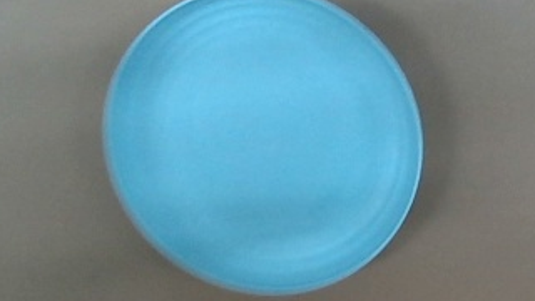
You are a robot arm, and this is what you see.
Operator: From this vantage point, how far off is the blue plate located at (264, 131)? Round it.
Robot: The blue plate located at (264, 131) sits about 42cm away.
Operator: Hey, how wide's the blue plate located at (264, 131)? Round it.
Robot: roughly 20cm
